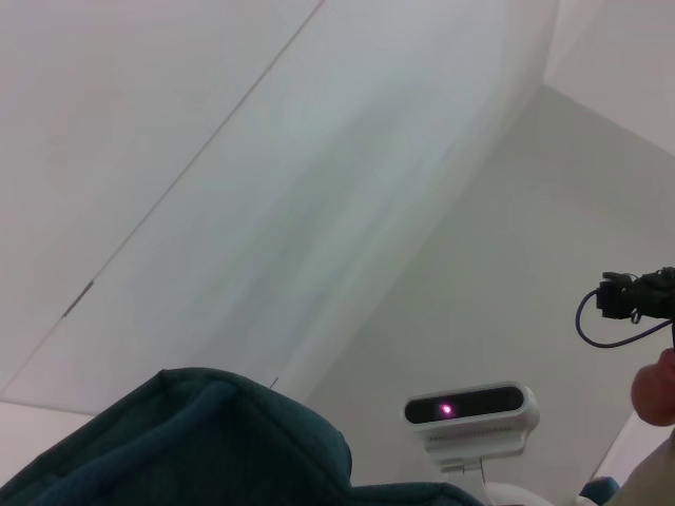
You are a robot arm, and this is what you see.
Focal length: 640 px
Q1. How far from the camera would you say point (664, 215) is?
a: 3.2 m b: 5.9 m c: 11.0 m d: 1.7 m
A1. d

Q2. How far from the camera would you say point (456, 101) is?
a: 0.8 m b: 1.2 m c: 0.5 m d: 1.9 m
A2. b

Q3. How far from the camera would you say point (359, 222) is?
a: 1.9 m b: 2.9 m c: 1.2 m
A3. c

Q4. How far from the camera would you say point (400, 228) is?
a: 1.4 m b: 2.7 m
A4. a

